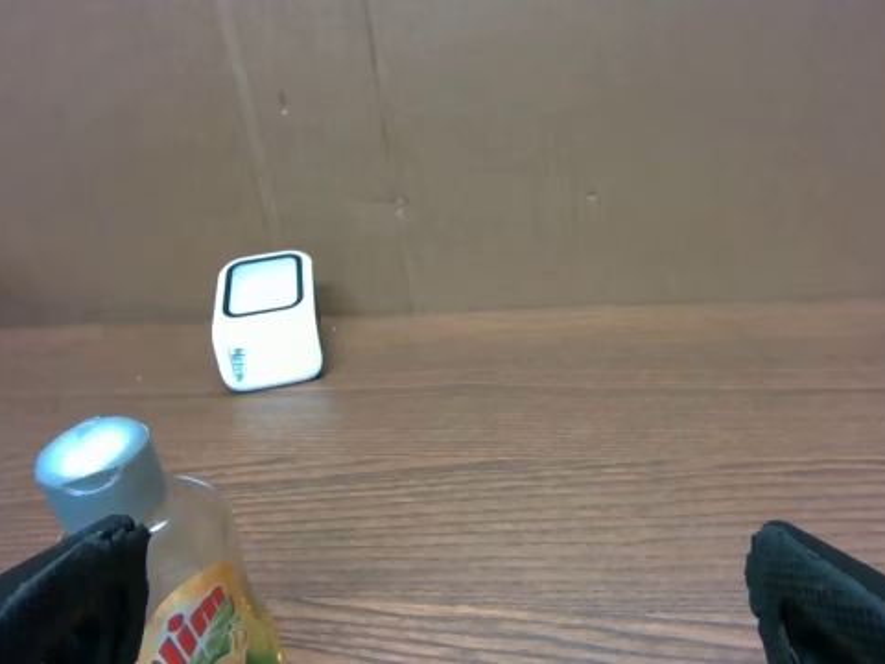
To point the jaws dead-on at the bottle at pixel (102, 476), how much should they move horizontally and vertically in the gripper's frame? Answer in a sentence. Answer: You'd move 0.10 m left and 0.04 m down.
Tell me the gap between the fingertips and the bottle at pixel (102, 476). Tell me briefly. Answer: approx 0.13 m
